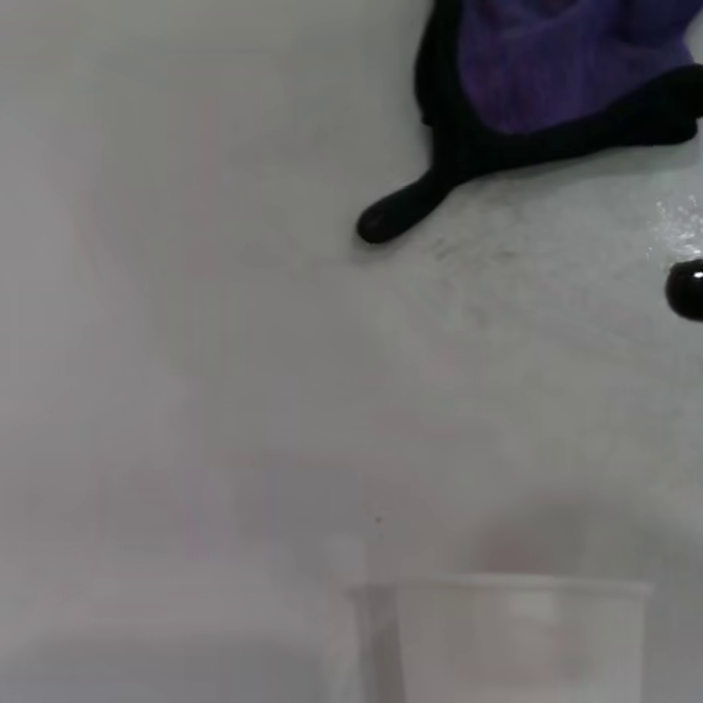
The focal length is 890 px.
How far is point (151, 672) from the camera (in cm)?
30.4
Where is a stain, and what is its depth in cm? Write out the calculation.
Position in the image: (702, 290)
Edge pixels: (700, 258), (700, 321)
Apparent size = 321 - 258 = 63 px
True size ~ 2.5 cm
Distance = focal length * true size / apparent size = 890 * 2.5 / 63 = 35.3 cm
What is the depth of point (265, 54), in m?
0.385
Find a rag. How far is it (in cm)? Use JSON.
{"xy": [555, 75], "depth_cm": 35.7}
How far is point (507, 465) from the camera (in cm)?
31.5
